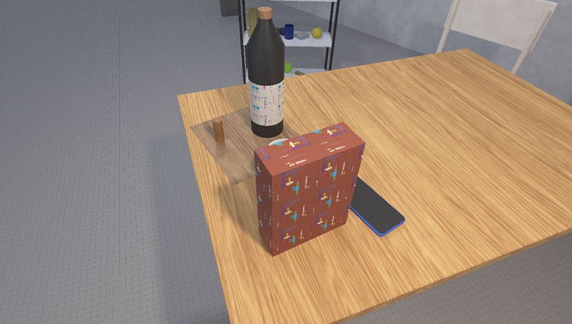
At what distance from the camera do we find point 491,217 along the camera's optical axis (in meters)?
0.69

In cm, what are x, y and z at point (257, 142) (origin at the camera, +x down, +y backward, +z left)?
(-5.2, -84.9, 7.5)

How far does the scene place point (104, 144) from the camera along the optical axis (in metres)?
1.93

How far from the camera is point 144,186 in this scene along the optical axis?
5.560 feet

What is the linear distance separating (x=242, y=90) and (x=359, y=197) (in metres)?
0.54

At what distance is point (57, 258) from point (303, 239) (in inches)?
50.83

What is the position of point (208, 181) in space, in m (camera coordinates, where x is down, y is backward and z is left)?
(0.045, -0.742, 0.176)

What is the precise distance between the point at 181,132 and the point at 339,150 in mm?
1707

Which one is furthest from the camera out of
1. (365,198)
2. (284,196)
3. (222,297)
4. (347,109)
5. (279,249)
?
(222,297)

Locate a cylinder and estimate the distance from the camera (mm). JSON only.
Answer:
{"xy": [218, 129], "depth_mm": 813}

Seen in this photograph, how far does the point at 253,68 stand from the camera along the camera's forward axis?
736 millimetres

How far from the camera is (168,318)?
3.982 ft

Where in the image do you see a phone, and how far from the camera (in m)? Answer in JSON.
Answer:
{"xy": [374, 210], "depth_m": 0.682}

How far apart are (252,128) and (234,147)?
0.08 m

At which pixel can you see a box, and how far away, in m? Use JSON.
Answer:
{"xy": [305, 185], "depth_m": 0.512}

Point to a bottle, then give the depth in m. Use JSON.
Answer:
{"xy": [266, 76], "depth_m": 0.740}

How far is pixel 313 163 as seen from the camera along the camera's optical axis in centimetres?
48.5

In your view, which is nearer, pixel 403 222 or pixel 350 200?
pixel 350 200

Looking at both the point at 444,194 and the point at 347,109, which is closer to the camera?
the point at 444,194

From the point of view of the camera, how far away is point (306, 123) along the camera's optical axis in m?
0.91

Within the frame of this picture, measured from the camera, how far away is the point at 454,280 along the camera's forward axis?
1352 mm
